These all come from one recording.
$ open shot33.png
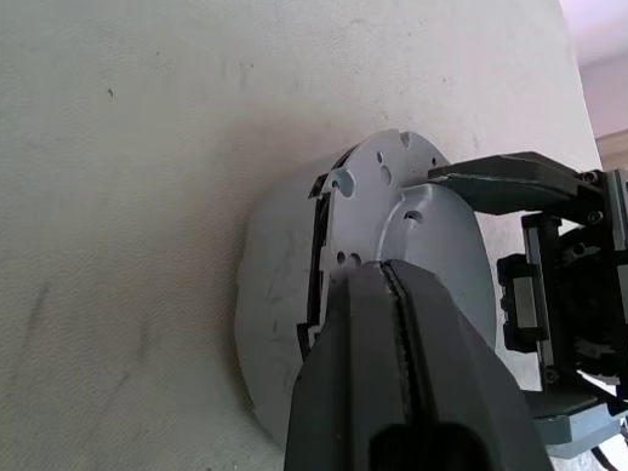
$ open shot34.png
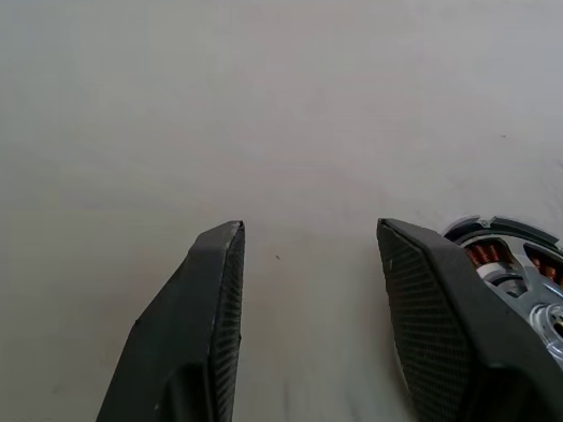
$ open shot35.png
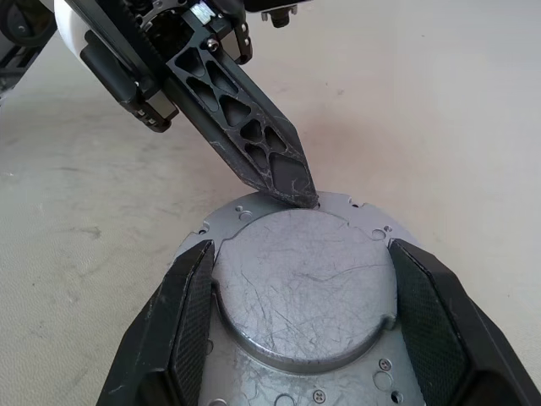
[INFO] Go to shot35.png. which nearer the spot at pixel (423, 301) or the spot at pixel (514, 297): spot at pixel (423, 301)
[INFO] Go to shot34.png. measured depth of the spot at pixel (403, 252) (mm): 85
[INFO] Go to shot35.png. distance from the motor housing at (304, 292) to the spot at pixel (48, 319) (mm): 99
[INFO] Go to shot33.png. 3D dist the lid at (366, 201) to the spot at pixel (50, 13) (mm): 85
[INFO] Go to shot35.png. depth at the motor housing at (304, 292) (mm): 92
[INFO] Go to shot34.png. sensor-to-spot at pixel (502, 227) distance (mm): 156
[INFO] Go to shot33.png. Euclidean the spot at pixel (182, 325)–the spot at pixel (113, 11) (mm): 81
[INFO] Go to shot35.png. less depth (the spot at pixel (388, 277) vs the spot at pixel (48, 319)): spot at pixel (388, 277)
